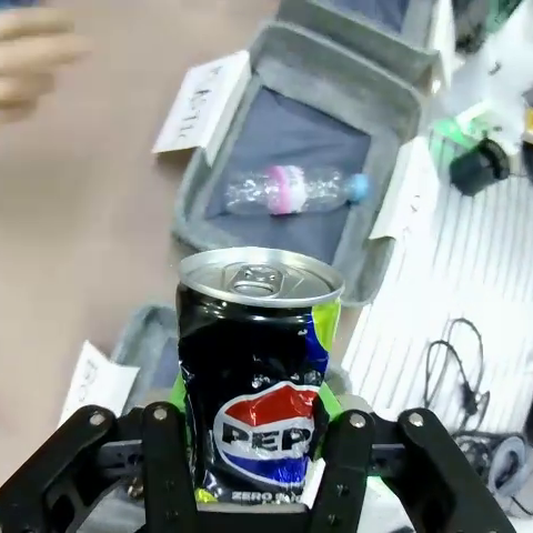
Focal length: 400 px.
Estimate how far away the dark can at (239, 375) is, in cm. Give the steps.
Physical size ≈ 4.3 cm
Edge pixels: (182, 375), (324, 375)
Size in the image = 324 − 182 = 142 px
Distance from the camera = focal length × physical size ÷ size in the image = 400 × 4.3 ÷ 142 = 12.1 cm
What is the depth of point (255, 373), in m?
0.112
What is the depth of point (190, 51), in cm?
50.0
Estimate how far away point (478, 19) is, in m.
1.288
